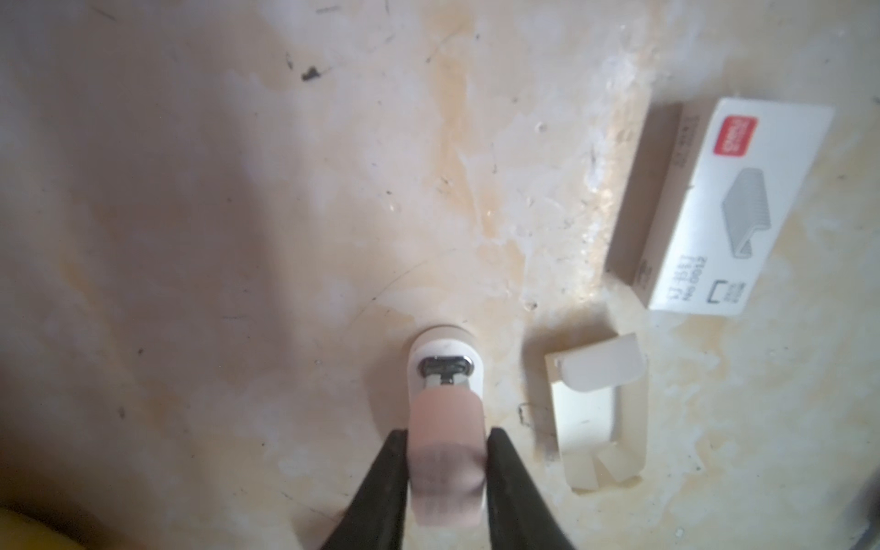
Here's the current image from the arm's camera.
Relative to the jaws, the side-to-side position of the white staple box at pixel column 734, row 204 is 77 mm right.
The end effector reaches the small pink-and-white stapler with its fingertips after moving 0 mm right, 16 mm up and 2 mm forward.
To line the gripper up with the white staple box in its own frame, it must move 66 mm up.
The approach-axis offset between the TCP and the white staple box is 19 mm.
